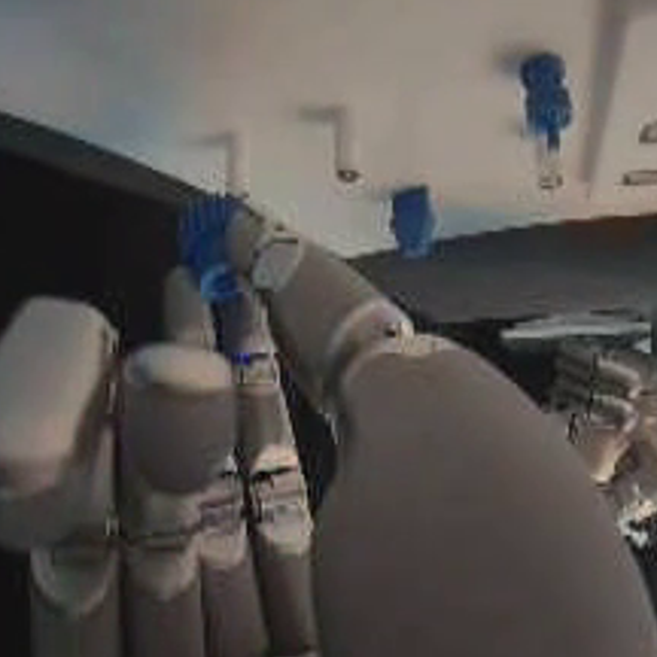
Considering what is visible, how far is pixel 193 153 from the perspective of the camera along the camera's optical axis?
0.149 m

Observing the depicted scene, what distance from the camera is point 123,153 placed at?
14.0 centimetres

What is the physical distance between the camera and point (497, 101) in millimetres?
126

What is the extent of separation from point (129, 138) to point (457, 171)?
13.2 centimetres

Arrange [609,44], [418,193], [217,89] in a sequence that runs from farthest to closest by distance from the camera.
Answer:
1. [418,193]
2. [217,89]
3. [609,44]

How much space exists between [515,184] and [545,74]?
8.1 centimetres

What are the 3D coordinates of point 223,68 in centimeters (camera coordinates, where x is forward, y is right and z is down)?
(10.9, -2.9, -6.0)

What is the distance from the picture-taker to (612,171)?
0.479 ft

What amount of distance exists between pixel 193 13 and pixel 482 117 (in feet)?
0.315

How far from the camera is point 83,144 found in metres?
0.130

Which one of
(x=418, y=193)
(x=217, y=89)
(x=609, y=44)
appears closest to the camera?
(x=609, y=44)

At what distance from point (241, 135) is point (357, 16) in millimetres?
61

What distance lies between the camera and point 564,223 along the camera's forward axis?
22.1 centimetres

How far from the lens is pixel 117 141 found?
5.22 inches

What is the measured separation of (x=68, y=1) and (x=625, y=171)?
19.3 centimetres

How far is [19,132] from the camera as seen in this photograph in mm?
115

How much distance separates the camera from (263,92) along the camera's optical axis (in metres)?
0.121

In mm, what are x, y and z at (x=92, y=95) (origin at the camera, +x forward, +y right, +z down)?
(108, -70, -58)

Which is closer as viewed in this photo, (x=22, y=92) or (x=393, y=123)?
(x=22, y=92)

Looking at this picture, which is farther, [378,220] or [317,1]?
[378,220]

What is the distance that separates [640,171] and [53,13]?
203 millimetres

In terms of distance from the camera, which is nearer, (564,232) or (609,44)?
(609,44)

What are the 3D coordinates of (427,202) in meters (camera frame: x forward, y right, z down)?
(0.192, 0.046, -0.049)
